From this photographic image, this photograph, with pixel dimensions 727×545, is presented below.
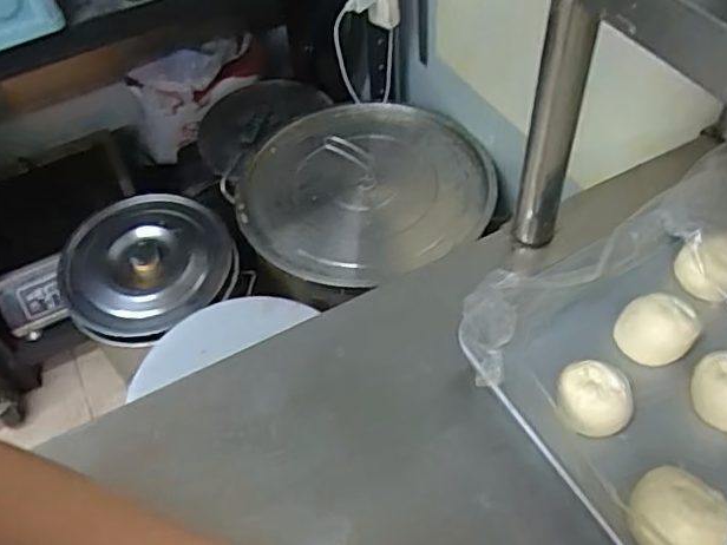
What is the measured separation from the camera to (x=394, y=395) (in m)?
0.576

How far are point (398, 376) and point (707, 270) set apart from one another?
0.278m

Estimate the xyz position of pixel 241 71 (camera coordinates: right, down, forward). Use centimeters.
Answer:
(-30.0, -49.4, 166.8)

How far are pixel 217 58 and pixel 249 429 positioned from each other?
124.6cm

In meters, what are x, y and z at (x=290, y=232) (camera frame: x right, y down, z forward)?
(-0.131, -0.071, 1.226)

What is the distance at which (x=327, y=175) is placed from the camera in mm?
1258

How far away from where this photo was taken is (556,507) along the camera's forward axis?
1.637 ft

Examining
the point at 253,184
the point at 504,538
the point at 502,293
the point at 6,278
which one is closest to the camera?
the point at 504,538

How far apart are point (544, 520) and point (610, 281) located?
0.232m

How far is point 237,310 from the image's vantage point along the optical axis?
3.783ft

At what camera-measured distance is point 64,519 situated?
352mm

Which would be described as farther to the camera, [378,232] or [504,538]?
[378,232]

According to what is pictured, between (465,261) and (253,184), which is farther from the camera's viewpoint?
(253,184)

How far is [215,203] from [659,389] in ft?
3.470

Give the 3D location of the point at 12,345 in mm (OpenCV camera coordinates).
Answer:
(-786, 162, 1508)

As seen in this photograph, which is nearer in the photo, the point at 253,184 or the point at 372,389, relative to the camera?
the point at 372,389

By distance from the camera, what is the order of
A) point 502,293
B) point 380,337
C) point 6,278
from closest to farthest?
point 502,293, point 380,337, point 6,278

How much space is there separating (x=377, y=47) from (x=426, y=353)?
902mm

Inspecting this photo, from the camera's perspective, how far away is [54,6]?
104.0 centimetres

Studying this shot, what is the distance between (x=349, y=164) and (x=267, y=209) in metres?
0.174

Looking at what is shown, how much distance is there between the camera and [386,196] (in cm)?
122.7

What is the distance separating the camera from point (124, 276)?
4.121ft

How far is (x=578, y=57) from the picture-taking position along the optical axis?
0.490m
